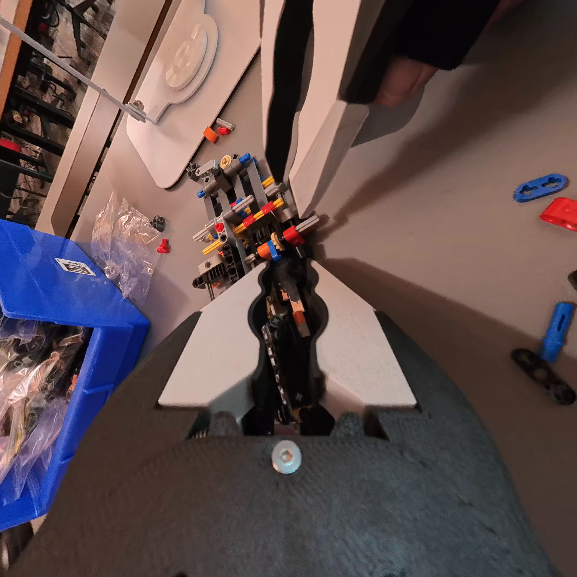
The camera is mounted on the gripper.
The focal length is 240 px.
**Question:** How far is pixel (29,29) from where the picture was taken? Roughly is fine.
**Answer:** 40 inches

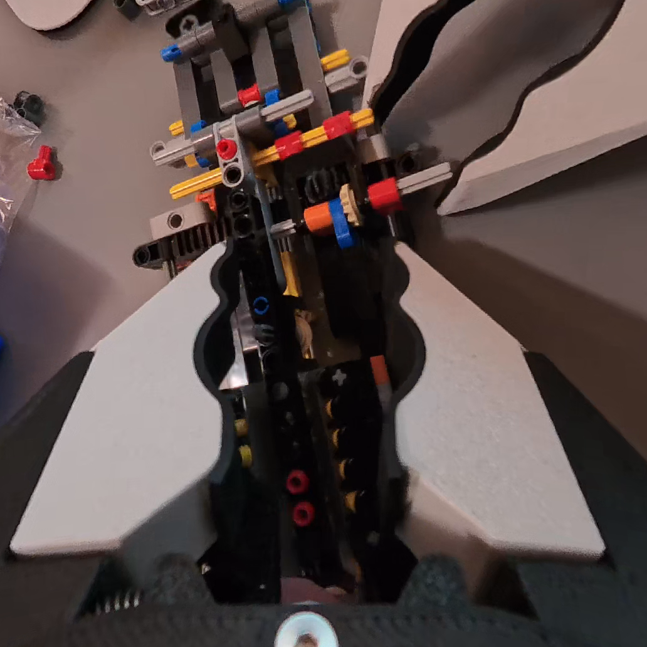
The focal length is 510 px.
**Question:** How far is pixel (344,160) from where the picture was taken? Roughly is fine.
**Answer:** 6 inches

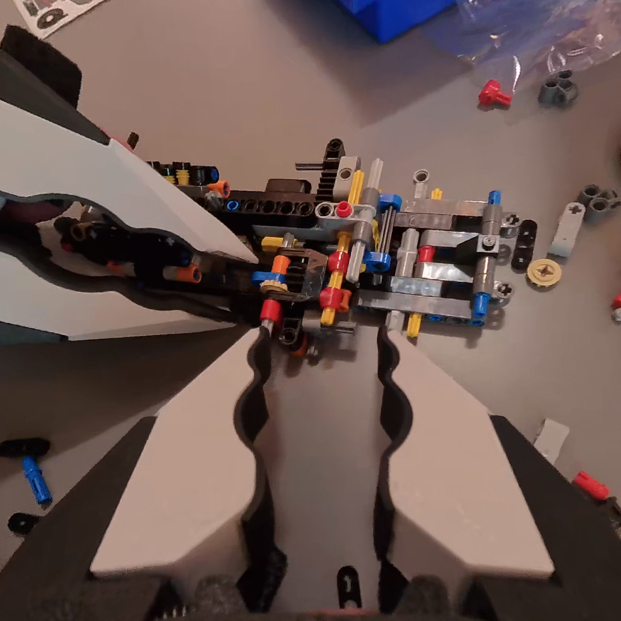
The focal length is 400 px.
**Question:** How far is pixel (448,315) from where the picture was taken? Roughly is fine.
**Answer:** 6 inches

